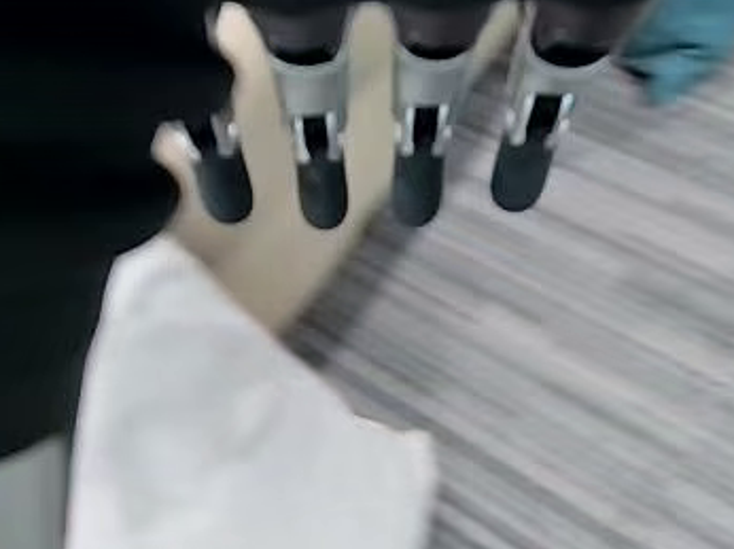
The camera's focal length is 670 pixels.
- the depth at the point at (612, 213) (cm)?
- Approx. 71 centimetres.
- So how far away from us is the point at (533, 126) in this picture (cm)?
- Approx. 14 centimetres.
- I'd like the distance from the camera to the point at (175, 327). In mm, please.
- Approx. 359 millimetres.
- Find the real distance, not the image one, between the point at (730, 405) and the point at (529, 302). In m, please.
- Approx. 0.21 metres.
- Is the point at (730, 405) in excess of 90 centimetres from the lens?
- Nope.
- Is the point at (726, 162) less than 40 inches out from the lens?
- Yep.
